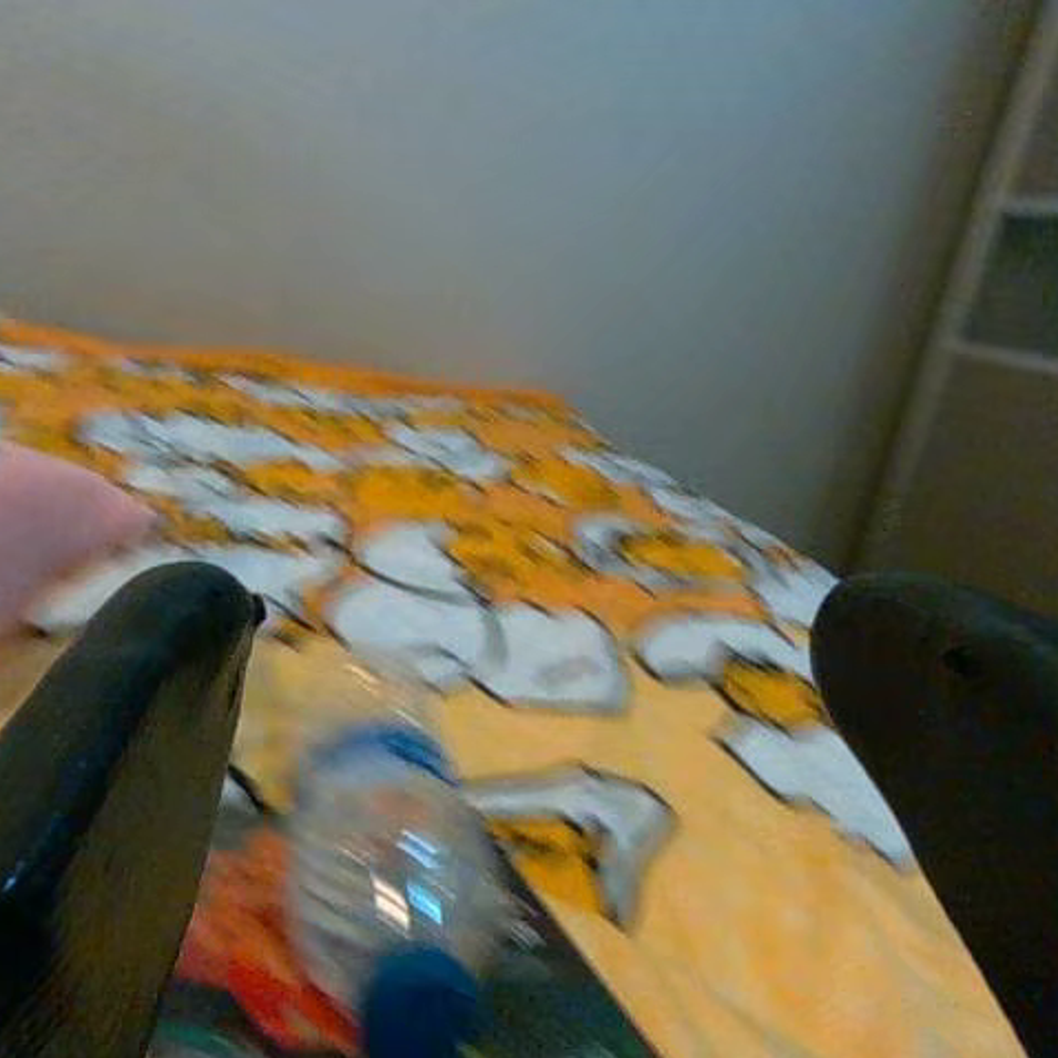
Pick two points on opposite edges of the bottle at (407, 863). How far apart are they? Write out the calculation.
Real span ≈ 6.2 cm
Endpoints: (291, 863), (496, 863)
Apparent span = 496 - 291 = 205 px
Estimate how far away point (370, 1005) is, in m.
0.217
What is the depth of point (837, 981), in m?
0.333
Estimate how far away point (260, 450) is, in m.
0.885
